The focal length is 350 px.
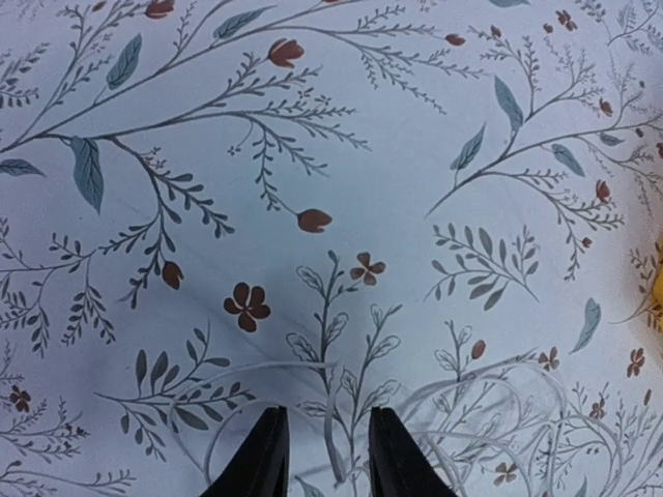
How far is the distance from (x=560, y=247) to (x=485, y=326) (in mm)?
52

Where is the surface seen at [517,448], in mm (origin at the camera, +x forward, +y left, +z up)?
(124, -84, -92)

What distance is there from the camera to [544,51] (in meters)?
0.14

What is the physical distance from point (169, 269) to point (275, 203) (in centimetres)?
4.7

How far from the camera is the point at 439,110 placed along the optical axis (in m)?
0.14

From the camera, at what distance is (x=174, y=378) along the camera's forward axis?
0.12m

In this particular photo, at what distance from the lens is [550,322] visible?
5.13 inches

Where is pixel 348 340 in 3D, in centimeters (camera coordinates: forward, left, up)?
(12.5, -0.7, -3.5)

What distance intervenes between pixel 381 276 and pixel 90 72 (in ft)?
0.54

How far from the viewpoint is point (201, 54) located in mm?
133

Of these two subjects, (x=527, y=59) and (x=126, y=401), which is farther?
(x=527, y=59)

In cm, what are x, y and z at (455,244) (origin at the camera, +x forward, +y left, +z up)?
(13.1, -4.9, -0.1)

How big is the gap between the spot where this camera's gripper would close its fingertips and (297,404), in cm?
3.1

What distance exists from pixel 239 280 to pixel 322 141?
2.39 inches

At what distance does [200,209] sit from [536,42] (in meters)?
0.19

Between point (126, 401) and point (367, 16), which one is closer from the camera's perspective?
point (126, 401)

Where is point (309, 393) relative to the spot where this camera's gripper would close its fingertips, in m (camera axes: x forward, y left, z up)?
(0.028, 0.007, -0.004)

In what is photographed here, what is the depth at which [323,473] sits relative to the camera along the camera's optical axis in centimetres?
11.9

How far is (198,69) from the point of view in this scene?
13.2 cm

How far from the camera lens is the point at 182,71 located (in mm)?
132

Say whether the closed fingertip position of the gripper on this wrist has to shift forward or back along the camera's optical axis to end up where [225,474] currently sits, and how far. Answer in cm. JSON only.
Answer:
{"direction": "back", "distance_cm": 3.4}

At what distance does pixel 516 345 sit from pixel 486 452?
0.05 meters

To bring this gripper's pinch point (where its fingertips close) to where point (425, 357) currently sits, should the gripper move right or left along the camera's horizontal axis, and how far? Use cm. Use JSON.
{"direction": "right", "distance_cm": 3.6}

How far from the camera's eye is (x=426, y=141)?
13.5 centimetres
